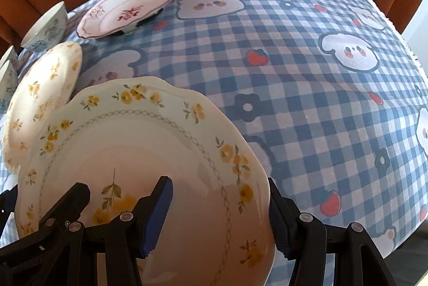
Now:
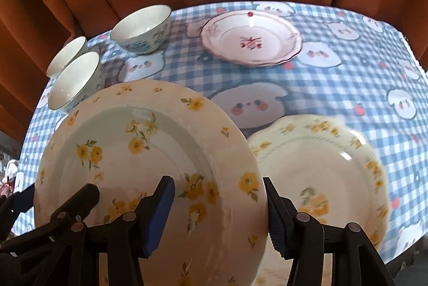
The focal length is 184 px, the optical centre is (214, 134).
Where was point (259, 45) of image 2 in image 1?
[136, 13]
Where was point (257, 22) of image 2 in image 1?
out of view
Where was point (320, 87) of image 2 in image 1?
[195, 39]
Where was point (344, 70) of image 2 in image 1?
[245, 15]
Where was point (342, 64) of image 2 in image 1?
[245, 9]
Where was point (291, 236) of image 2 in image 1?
on the gripper
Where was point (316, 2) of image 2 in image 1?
out of view
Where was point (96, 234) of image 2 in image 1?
on the gripper
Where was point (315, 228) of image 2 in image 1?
on the gripper
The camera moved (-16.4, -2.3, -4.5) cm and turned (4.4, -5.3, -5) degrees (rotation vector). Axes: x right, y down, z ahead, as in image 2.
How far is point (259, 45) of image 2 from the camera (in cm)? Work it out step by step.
Match in image 1: (136, 13)
Lens distortion: too large to triangulate
Estimated depth ≈ 29.2 cm
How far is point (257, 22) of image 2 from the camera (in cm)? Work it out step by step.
Match in image 1: out of view, so can't triangulate
Estimated depth ≈ 31.1 cm
